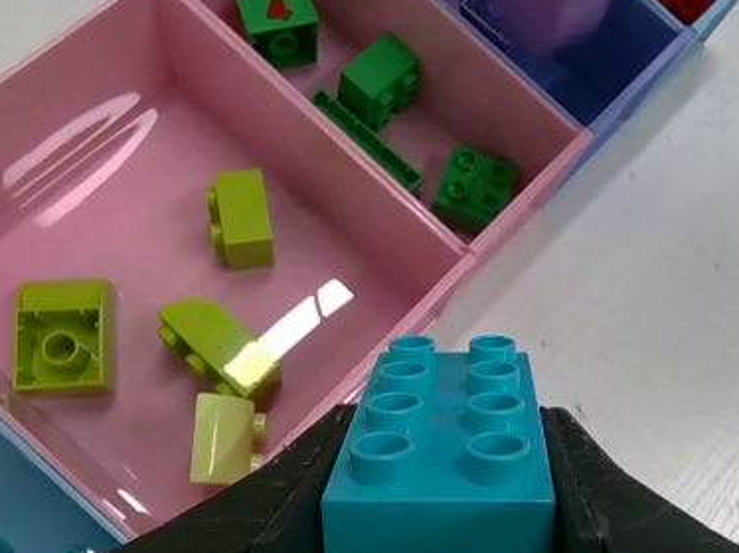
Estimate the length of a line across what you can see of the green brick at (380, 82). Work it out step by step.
True size ≈ 3.8 cm
Endpoints: (351, 112), (411, 52)
Apparent size = √((411 − 351)² + (112 − 52)²) = 85 px
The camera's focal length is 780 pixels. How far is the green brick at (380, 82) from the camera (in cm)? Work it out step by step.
Depth = focal length × true size / apparent size = 780 × 3.8 / 85 = 34.9 cm
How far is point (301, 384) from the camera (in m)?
0.330
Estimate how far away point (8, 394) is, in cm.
27.2
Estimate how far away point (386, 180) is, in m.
0.290
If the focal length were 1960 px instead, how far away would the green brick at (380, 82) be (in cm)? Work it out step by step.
Depth = focal length × true size / apparent size = 1960 × 3.8 / 85 = 87.6 cm
